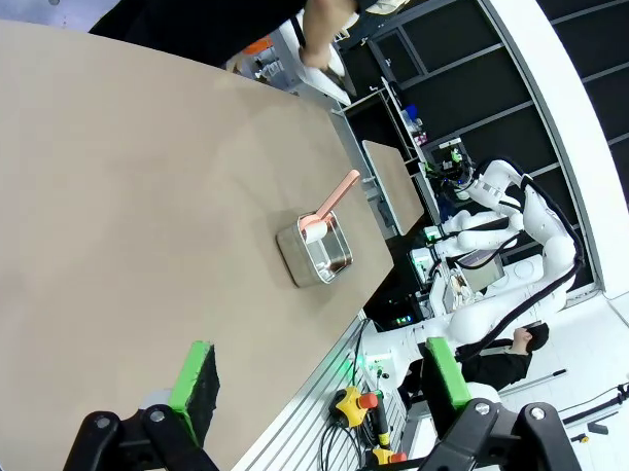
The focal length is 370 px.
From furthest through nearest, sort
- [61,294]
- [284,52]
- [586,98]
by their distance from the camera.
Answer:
1. [586,98]
2. [284,52]
3. [61,294]

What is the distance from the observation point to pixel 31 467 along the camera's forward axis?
0.616 ft

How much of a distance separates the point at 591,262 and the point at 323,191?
4.165 metres

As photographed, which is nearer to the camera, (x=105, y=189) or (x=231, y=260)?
(x=105, y=189)

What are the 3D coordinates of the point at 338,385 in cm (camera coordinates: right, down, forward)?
(6.2, 39.2, 92.5)

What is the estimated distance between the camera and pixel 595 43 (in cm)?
292.3

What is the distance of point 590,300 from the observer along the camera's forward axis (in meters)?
3.375

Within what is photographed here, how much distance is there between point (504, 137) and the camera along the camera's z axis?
3650mm

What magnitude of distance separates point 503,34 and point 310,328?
4.159 m

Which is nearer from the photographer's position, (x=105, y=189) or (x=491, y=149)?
(x=105, y=189)

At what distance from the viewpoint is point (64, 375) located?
0.253m

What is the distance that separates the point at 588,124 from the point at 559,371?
2.632m

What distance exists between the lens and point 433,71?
3724 millimetres

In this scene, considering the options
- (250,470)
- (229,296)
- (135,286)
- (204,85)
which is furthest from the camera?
(204,85)

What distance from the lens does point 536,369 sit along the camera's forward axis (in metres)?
2.825

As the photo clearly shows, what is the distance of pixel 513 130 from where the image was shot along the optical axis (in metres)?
3.599

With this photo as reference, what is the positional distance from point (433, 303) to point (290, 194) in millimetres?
1709

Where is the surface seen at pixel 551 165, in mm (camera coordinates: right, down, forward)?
(2612, -796, 3509)

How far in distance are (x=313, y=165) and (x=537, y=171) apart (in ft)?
12.106

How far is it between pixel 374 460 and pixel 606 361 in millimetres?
2832

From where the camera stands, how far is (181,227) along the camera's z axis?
1.492 ft

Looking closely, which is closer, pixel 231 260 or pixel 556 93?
pixel 231 260

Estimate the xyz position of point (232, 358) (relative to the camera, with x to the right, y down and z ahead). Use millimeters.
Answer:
(-103, 154, 443)
